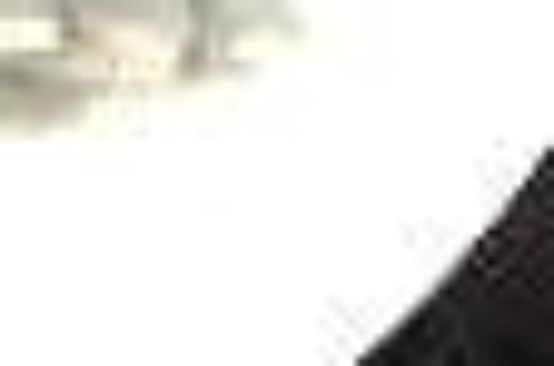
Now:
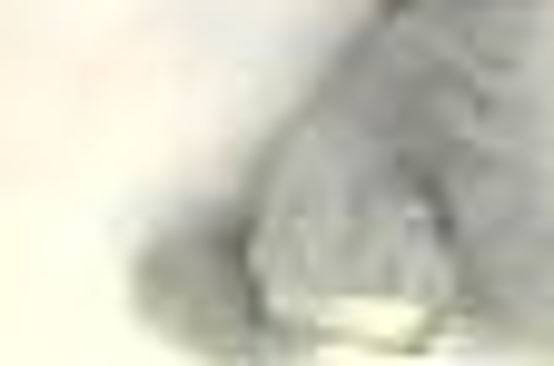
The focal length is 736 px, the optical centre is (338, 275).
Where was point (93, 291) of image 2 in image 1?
out of view
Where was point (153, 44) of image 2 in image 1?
out of view
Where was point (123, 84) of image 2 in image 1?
out of view
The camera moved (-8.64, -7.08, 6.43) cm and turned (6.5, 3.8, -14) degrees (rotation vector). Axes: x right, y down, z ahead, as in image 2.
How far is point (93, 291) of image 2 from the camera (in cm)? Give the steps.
In image 1: out of view, so can't triangulate
Estimated depth ≈ 15.7 cm
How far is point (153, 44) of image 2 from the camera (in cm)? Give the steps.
In image 1: out of view, so can't triangulate
Estimated depth ≈ 14.5 cm
